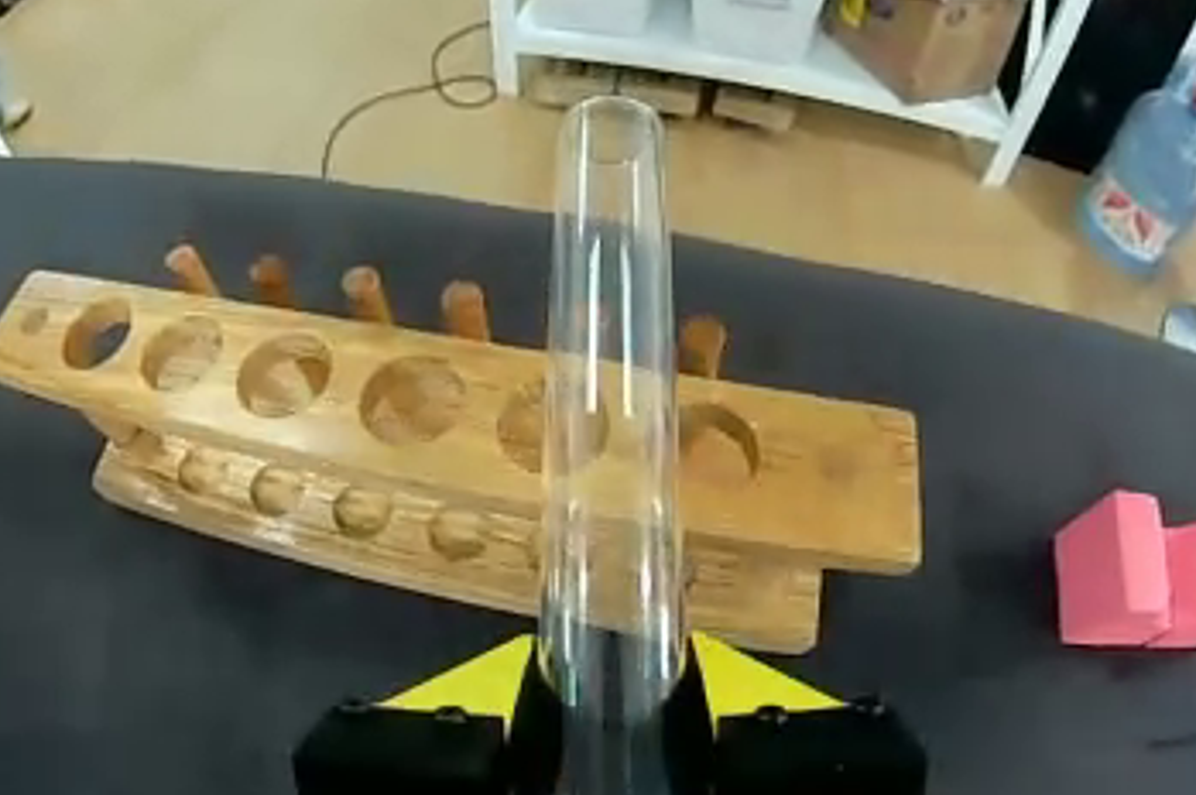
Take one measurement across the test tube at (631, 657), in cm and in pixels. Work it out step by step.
True span ≈ 2.2 cm
Opposite edges: (536, 657), (687, 657)
Span in the image = 687 - 536 = 151 px
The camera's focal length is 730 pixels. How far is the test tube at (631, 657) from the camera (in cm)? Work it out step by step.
Distance from the camera = focal length · true span / span in the image = 730 · 2.2 / 151 = 10.6 cm
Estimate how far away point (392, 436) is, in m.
0.141
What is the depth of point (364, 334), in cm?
15.1
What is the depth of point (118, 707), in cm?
16.9
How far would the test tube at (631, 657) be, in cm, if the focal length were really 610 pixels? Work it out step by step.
Distance from the camera = focal length · true span / span in the image = 610 · 2.2 / 151 = 8.9 cm
